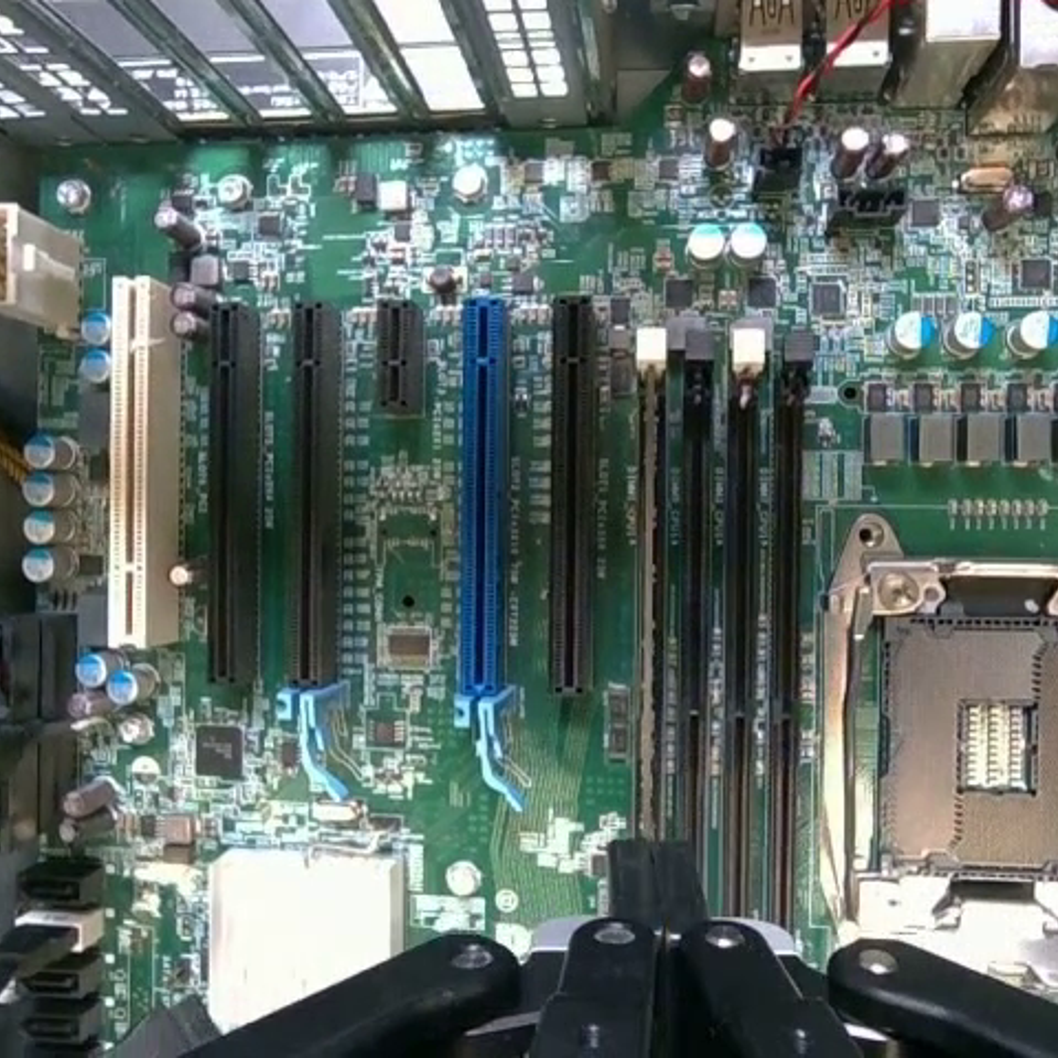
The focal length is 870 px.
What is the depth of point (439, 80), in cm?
18.7
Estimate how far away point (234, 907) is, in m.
0.20
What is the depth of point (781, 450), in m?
0.20
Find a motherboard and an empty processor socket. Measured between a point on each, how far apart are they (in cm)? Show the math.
Motherboard: at (408, 598), depth ≈ 20.8 cm
Empty processor socket: at (990, 752), depth ≈ 19.5 cm
Offset in the image plane ≈ 13.8 cm
Depth offset = 20.8 - 19.5 = 1.3 cm
Straight-line distance = sqrt(offset in the image plane^2 + depth offset^2) = sqrt(13.8^2 + 1.3^2) = 13.9 cm
